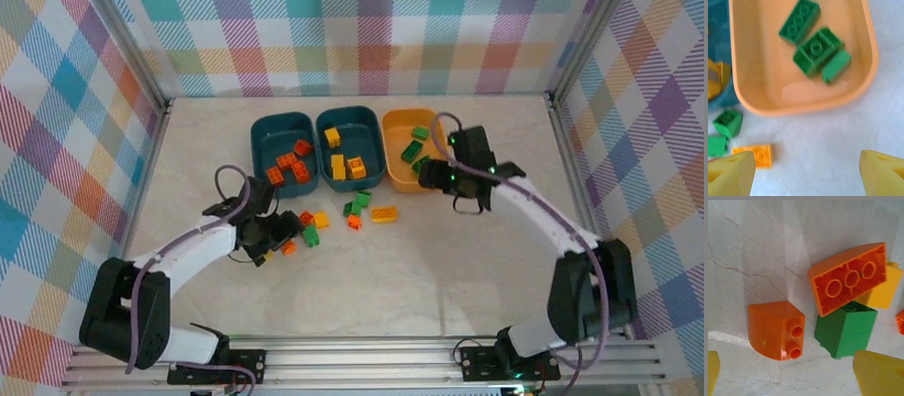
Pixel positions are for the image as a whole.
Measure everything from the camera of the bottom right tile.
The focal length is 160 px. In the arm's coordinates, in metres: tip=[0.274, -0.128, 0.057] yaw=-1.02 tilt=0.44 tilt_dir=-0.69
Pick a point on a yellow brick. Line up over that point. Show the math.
Yellow brick: at (887, 287)
Spot straight below the gripper: (779, 349)
Gap right in the image ≈ 0.109 m
Gap up in the image ≈ 0.026 m
Image right, in the arm's axes = (cos(yaw), sin(yaw)) = (cos(-1.02), sin(-1.02)) = (0.523, -0.852)
Image up, in the arm's axes = (-sin(yaw), cos(yaw)) = (0.852, 0.523)
Move = gap right * image right + gap up * image up = 0.109 * (0.523, -0.852) + 0.026 * (0.852, 0.523) = (0.079, -0.079) m
Goal = tip + move = (0.274, -0.128) + (0.079, -0.079) = (0.353, -0.207) m
Distance to move = sqrt(0.079^2 + (-0.079)^2) = 0.112 m
Lined up to begin with (within 0.02 m)? 0.112 >= 0.02, so no
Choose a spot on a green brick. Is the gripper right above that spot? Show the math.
Green brick: at (844, 330)
Spot straight below the gripper: (779, 349)
Gap right in the image ≈ 0.049 m
Gap up in the image ≈ 0.004 m
Image right, in the arm's axes = (cos(yaw), sin(yaw)) = (cos(-1.02), sin(-1.02)) = (0.523, -0.852)
Image up, in the arm's axes = (-sin(yaw), cos(yaw)) = (0.852, 0.523)
Move = gap right * image right + gap up * image up = 0.049 * (0.523, -0.852) + 0.004 * (0.852, 0.523) = (0.029, -0.040) m
Goal = tip + move = (0.274, -0.128) + (0.029, -0.040) = (0.303, -0.168) m
Distance to move = sqrt(0.029^2 + (-0.040)^2) = 0.049 m
Lined up (within 0.02 m)? 0.049 >= 0.02, so no
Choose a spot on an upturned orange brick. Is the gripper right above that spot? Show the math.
Upturned orange brick: at (848, 277)
Spot straight below the gripper: (779, 349)
Gap right in the image ≈ 0.059 m
Gap up in the image ≈ 0.040 m
Image right, in the arm's axes = (cos(yaw), sin(yaw)) = (cos(-1.02), sin(-1.02)) = (0.523, -0.852)
Image up, in the arm's axes = (-sin(yaw), cos(yaw)) = (0.852, 0.523)
Move = gap right * image right + gap up * image up = 0.059 * (0.523, -0.852) + 0.040 * (0.852, 0.523) = (0.065, -0.029) m
Goal = tip + move = (0.274, -0.128) + (0.065, -0.029) = (0.339, -0.157) m
Distance to move = sqrt(0.065^2 + (-0.029)^2) = 0.071 m
Lined up (within 0.02 m)? 0.071 >= 0.02, so no
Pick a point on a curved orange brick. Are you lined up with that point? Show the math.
Curved orange brick: at (773, 330)
Spot straight below the gripper: (779, 349)
Gap right in the image ≈ -0.002 m
Gap up in the image ≈ 0.012 m
Image right, in the arm's axes = (cos(yaw), sin(yaw)) = (cos(-1.02), sin(-1.02)) = (0.523, -0.852)
Image up, in the arm's axes = (-sin(yaw), cos(yaw)) = (0.852, 0.523)
Move = gap right * image right + gap up * image up = -0.002 * (0.523, -0.852) + 0.012 * (0.852, 0.523) = (0.009, 0.008) m
Goal = tip + move = (0.274, -0.128) + (0.009, 0.008) = (0.283, -0.120) m
Distance to move = sqrt(0.009^2 + 0.008^2) = 0.012 m
Lined up (within 0.02 m)? 0.012 < 0.02, so yes
